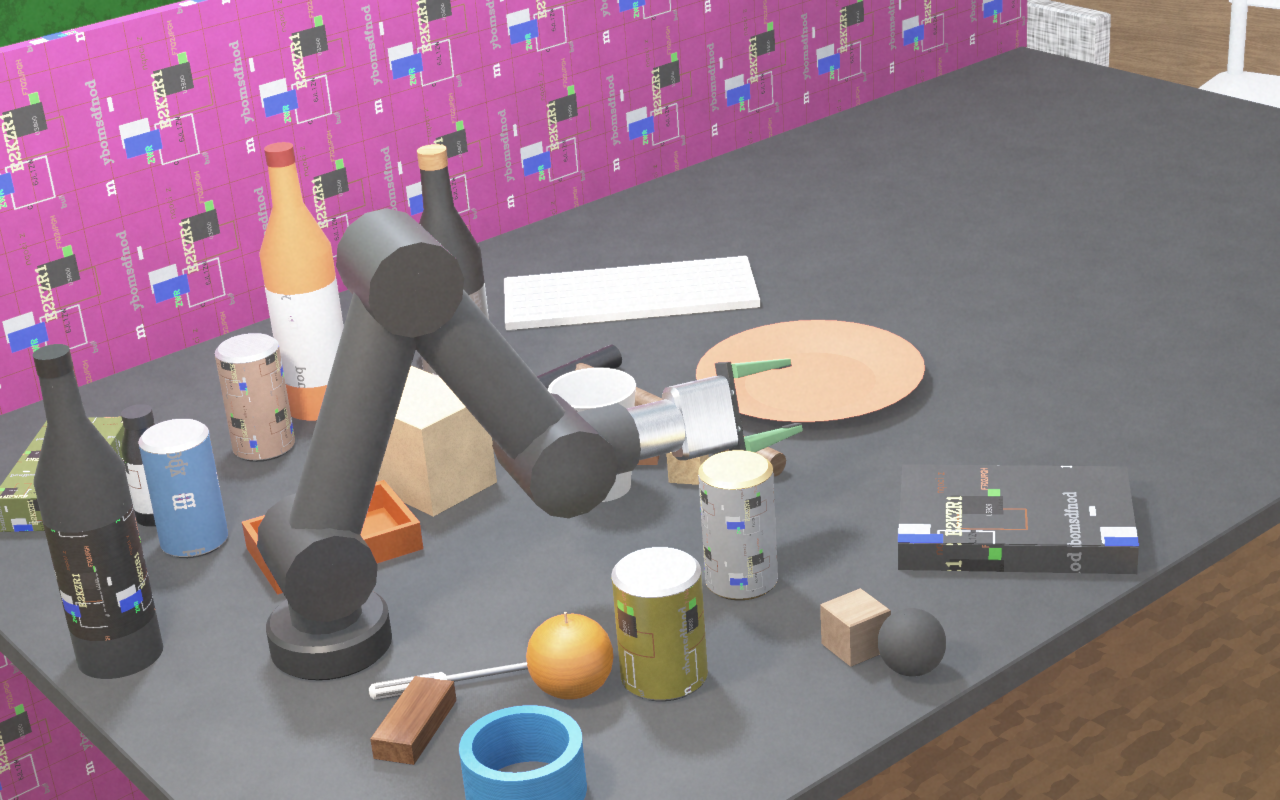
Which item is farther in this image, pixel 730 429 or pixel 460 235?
pixel 460 235

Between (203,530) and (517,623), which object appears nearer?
(517,623)

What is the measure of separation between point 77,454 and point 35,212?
61.0 centimetres

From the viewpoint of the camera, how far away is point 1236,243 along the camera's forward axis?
239.5cm

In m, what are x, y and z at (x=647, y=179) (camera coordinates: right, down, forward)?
(0.010, -0.305, 2.724)

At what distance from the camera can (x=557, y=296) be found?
236.2 centimetres

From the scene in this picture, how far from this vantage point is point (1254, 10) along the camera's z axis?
13.133 feet

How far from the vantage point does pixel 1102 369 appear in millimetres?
2122

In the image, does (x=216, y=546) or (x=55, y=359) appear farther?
(x=216, y=546)

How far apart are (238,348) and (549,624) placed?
0.575 m

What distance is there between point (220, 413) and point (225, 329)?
21.6 cm

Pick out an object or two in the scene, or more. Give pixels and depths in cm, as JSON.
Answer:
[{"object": "screwdriver", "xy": [402, 683], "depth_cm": 166.7}]

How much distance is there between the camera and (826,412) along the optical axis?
2060 mm

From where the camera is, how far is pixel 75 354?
2.249 meters

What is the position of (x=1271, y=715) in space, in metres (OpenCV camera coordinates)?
(0.858, 0.429, 2.675)

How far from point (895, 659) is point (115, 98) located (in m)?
1.114

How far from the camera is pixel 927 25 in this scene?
2.991 metres

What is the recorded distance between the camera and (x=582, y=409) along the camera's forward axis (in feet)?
6.178
